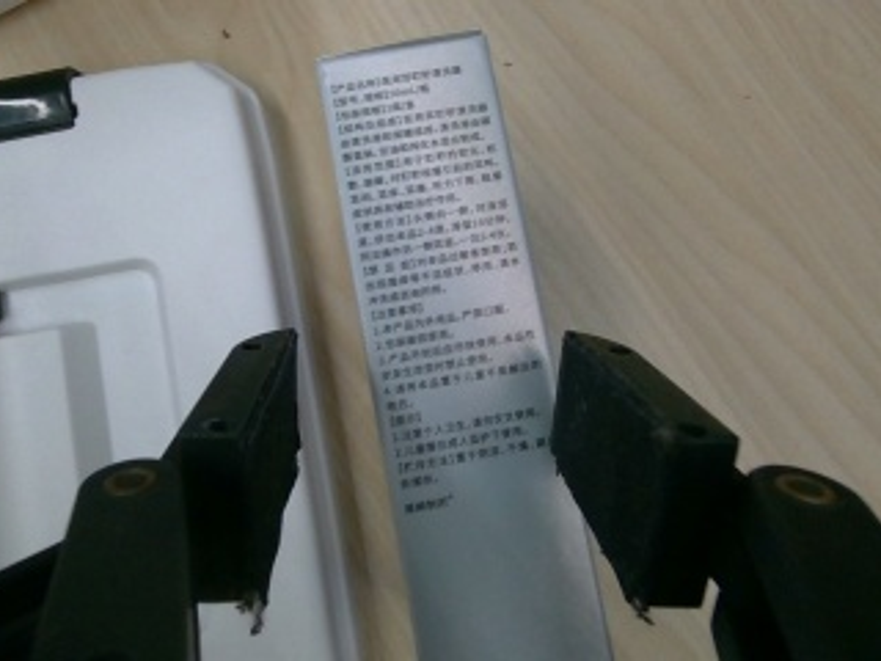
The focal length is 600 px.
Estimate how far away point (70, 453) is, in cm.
17.5
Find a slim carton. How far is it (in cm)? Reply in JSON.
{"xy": [458, 342], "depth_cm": 11.7}
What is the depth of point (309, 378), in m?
0.197
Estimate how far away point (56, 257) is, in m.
0.180
